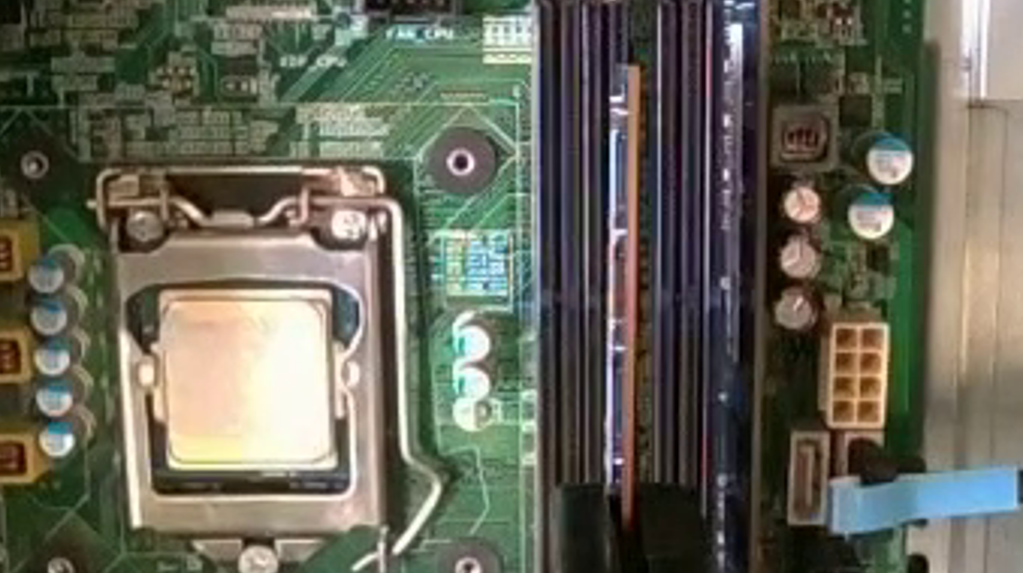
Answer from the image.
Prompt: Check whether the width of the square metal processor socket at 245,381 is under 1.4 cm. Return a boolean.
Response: False

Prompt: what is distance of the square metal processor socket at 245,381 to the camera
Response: 8.2 in

